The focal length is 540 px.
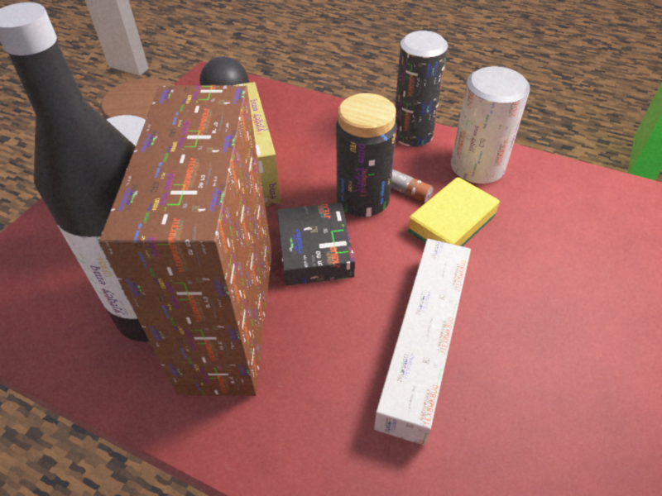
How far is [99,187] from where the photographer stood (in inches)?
14.88

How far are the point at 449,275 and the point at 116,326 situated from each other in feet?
1.059

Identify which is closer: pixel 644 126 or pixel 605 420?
pixel 605 420

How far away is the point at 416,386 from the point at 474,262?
0.599 ft

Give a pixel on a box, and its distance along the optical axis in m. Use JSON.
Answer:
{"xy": [423, 344], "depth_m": 0.472}

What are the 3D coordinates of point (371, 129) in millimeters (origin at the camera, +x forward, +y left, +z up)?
(525, -40, 115)

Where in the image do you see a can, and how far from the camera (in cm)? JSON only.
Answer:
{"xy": [419, 87], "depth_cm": 63.0}

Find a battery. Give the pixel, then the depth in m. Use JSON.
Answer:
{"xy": [411, 187], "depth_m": 0.627}

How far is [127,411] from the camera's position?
1.554 ft

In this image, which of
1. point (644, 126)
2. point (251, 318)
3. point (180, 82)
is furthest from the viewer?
point (644, 126)

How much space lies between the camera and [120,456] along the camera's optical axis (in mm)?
1256

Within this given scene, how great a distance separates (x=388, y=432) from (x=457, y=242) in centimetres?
21.4

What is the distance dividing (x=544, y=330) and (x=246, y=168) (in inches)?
12.61

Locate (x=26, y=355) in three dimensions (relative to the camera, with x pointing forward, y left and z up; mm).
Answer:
(510, 286, -101)

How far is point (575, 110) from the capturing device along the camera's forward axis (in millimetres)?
2100

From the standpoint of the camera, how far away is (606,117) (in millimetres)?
2067

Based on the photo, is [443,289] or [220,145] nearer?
[220,145]

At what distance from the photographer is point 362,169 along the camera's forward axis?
1.839 ft

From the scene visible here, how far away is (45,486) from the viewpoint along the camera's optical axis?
121.5 centimetres

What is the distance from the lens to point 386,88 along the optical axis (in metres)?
2.211
